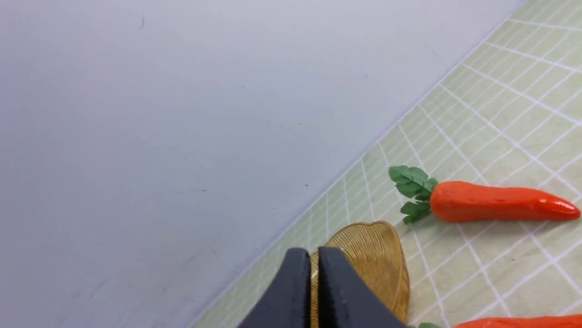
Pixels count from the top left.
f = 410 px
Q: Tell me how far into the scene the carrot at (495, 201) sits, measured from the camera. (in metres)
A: Around 0.358 m.
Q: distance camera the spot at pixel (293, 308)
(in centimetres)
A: Around 8.2 cm.
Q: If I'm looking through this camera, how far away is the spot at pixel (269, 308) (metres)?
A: Around 0.083 m.
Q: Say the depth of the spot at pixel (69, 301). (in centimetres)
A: Around 95.3 cm.
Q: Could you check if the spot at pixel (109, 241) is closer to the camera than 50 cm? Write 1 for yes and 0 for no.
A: 0
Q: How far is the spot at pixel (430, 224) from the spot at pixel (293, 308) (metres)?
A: Around 0.401 m.
